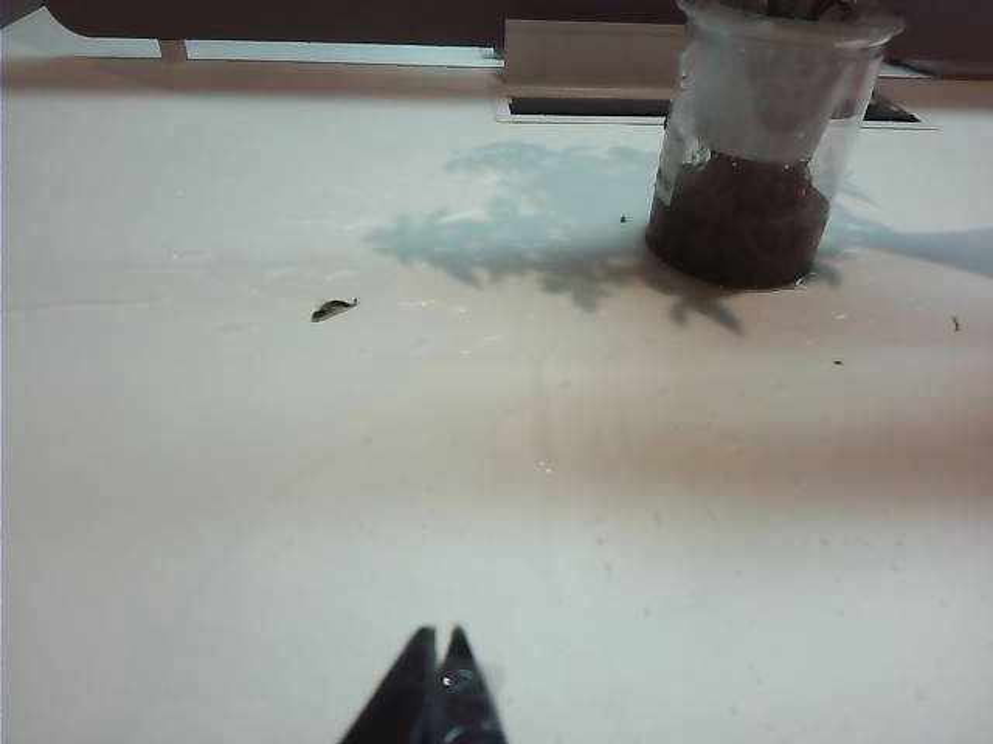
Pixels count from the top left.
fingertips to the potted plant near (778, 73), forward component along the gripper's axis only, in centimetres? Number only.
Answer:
30.2
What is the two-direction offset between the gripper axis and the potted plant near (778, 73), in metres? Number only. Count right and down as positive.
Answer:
[0.135, -0.041]
